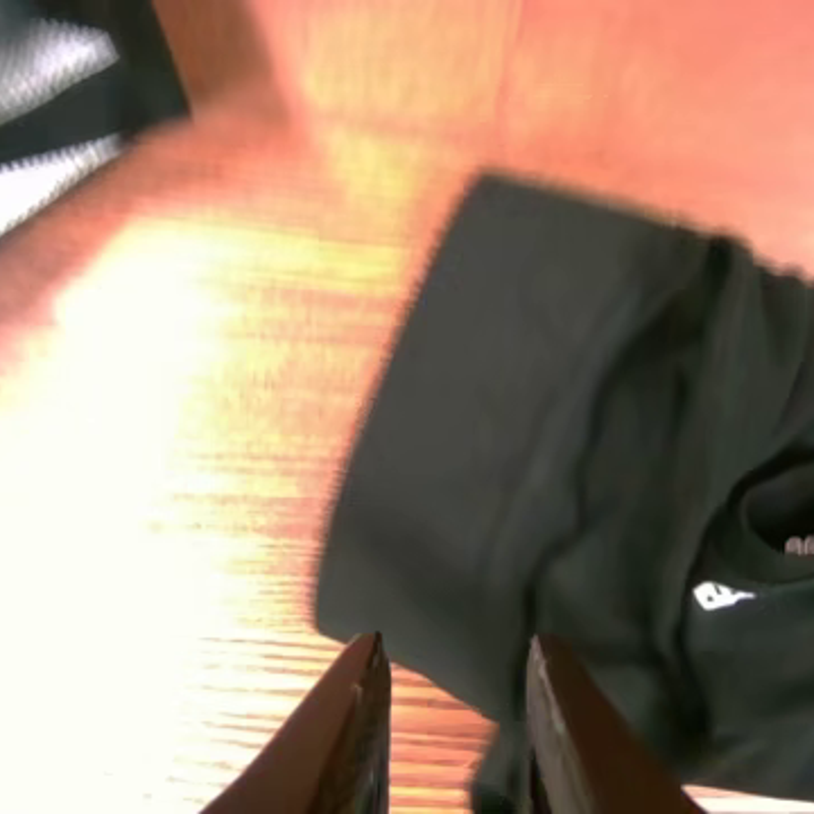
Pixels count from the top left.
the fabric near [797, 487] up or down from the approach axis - Down.
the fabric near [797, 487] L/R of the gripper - Right.
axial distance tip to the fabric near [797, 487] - 152 millimeters.
